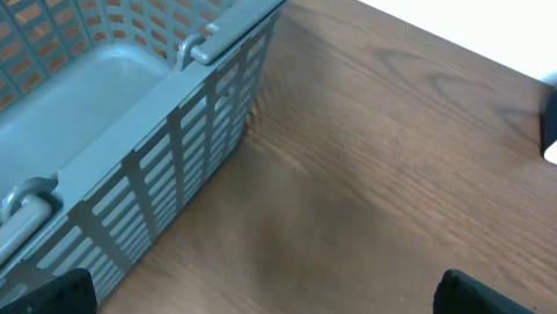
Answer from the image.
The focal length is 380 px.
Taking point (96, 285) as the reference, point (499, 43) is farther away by thirty centimetres.
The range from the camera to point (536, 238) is forty-seven centimetres.
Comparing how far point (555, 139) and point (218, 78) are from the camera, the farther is point (555, 139).
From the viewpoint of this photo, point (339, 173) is forty-eight centimetres away.
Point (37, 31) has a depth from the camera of forty-one centimetres.
